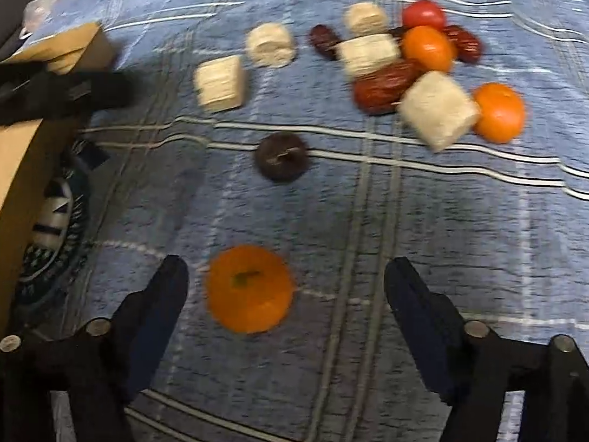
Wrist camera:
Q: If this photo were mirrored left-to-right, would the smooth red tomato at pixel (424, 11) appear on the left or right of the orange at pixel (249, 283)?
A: Left
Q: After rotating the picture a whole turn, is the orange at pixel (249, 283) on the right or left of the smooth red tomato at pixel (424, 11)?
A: Left
